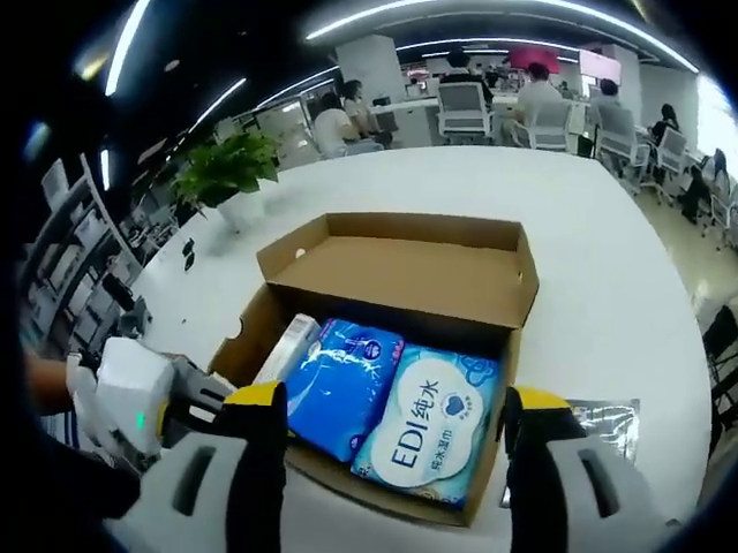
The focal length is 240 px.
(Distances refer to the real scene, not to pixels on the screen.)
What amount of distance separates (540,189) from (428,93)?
4367 mm

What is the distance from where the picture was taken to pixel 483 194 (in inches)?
19.55

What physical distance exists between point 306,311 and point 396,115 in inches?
118.38

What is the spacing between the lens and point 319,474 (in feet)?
0.47

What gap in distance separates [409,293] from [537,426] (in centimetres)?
17.4

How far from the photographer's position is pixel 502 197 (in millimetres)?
471

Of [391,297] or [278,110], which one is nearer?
[391,297]

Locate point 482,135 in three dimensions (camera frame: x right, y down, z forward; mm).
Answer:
(894, -1333, 1811)

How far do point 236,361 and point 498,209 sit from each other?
0.52 m

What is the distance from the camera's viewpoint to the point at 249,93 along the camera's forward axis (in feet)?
11.76

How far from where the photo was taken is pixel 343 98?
6.937 ft

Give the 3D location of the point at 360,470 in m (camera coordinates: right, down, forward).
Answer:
(-0.020, 0.156, 0.154)

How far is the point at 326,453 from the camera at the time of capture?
166 millimetres

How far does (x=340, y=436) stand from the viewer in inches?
6.81

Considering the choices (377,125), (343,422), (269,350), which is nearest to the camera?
(343,422)

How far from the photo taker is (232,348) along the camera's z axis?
24.3 centimetres

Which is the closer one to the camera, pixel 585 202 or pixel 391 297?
pixel 391 297

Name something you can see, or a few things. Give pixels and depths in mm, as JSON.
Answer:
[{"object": "blue packs", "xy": [392, 415], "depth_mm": 175}]
